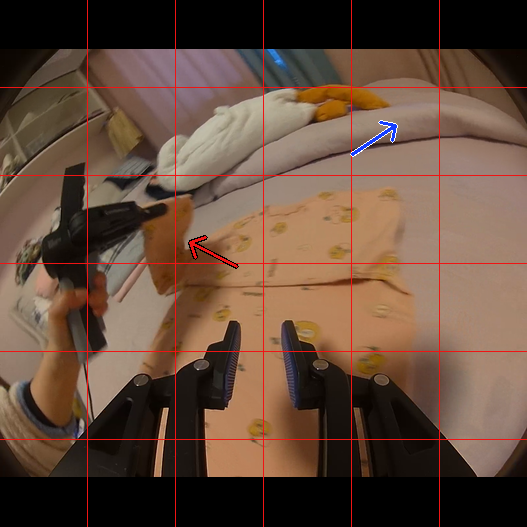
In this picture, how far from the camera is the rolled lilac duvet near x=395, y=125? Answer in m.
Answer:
Its depth is about 0.268 metres.
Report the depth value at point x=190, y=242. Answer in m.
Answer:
0.497 metres or so.
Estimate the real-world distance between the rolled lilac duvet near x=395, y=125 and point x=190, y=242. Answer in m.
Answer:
Around 0.569 metres, point to point.
